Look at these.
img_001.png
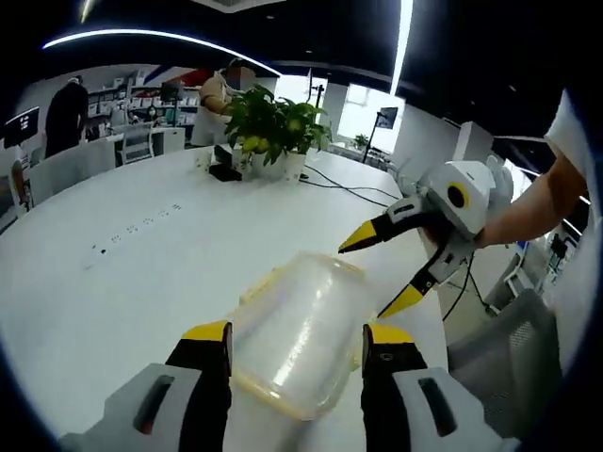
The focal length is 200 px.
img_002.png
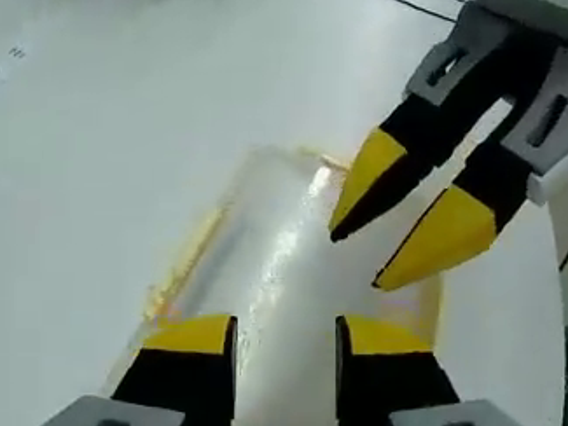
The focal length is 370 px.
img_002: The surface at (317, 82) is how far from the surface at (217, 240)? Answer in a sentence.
The vector from the surface at (217, 240) to the surface at (317, 82) has a length of 21.0 cm.
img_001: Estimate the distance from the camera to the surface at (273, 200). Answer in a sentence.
From the lens, the surface at (273, 200) is about 53.2 cm away.
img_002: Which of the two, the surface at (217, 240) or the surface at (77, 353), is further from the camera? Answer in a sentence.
Of the surface at (217, 240) and the surface at (77, 353), the more remote from the camera is the surface at (217, 240).
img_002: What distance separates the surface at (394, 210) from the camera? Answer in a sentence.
The distance from the camera to the surface at (394, 210) comes out to 28.4 cm.
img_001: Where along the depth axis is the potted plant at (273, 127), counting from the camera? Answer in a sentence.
The z-distance from the camera to the potted plant at (273, 127) is 55.5 cm.
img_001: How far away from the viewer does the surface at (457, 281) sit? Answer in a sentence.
The range from the camera to the surface at (457, 281) is 178.7 cm.
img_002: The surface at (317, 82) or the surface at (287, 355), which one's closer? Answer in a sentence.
In the depth comparison of the surface at (287, 355) and the surface at (317, 82), the closer one is the surface at (287, 355).
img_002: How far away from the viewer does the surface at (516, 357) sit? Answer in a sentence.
The distance from the camera to the surface at (516, 357) is 22.4 cm.
